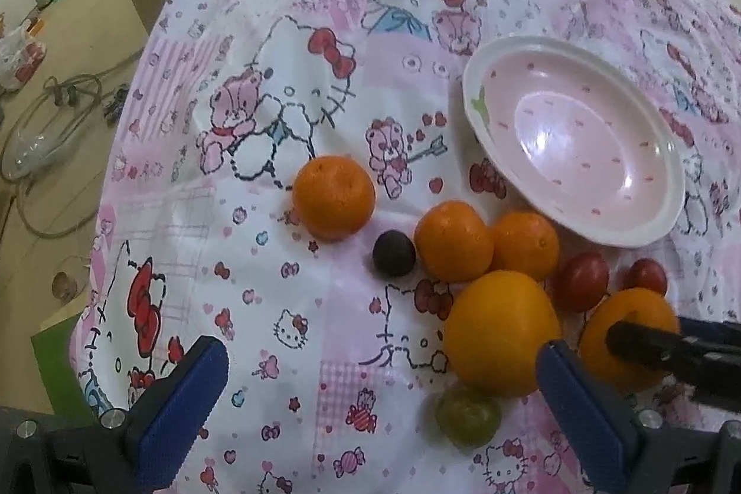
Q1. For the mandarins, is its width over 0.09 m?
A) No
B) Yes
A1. A

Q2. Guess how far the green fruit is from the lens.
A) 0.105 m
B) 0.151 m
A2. B

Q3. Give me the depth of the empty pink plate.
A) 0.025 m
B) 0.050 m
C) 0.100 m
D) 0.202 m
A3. D

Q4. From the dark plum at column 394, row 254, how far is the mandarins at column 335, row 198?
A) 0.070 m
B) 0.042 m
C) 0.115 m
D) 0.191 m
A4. B

